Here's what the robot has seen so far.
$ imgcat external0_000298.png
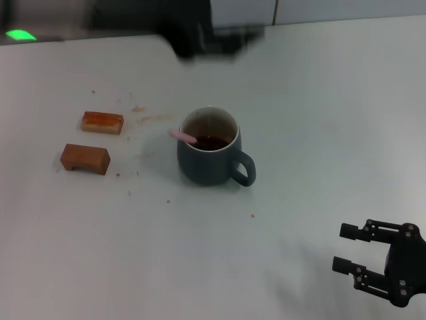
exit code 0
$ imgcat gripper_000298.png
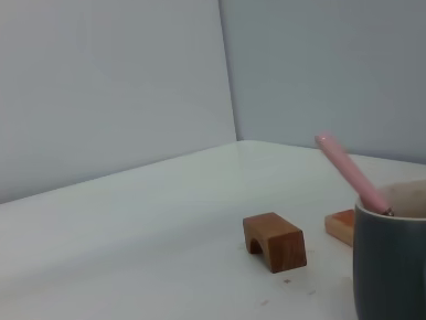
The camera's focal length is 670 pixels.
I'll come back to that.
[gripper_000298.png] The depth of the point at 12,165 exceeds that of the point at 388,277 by 21.6 inches.
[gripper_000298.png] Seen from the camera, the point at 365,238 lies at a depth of 14.2 inches.
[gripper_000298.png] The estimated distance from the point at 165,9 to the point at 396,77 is 14.6 inches.
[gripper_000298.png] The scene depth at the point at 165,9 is 38.7 inches.
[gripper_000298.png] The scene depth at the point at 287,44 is 36.4 inches.
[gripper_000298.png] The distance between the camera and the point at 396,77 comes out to 30.6 inches.
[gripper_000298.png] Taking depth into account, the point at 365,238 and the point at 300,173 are 18.0 inches apart.
